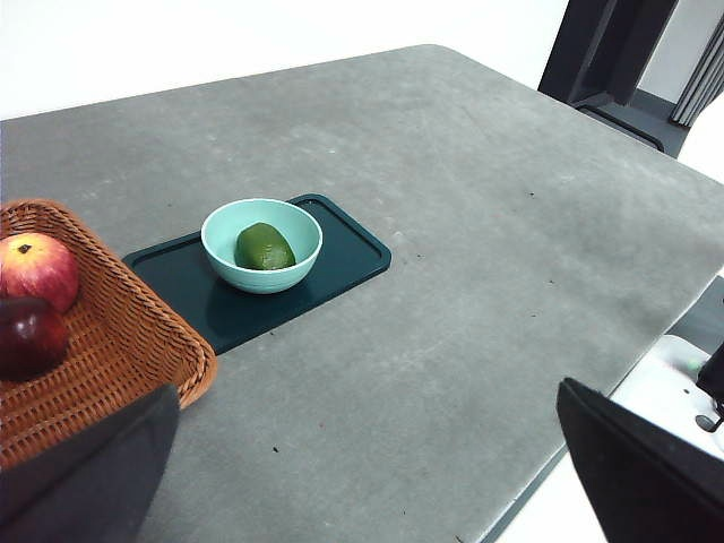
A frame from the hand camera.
Calculate the distance from the avocado seen at <266, 248> to the point at <619, 308>.
[A] 42.3 cm [B] 59.3 cm [C] 116.6 cm [D] 83.1 cm
[A]
How far off is the point at <69, 95> from the point at <263, 332>?
[A] 142.8 cm [B] 86.4 cm [C] 52.3 cm [D] 31.7 cm
[C]
How far does the camera sit from the avocado seen at <266, 248>?
[A] 53.4 cm [B] 111.9 cm [C] 234.6 cm
[A]
Give me the depth of the point at <315, 53>.
[A] 392.9 cm [B] 102.3 cm [C] 200.5 cm [D] 769.9 cm
[B]
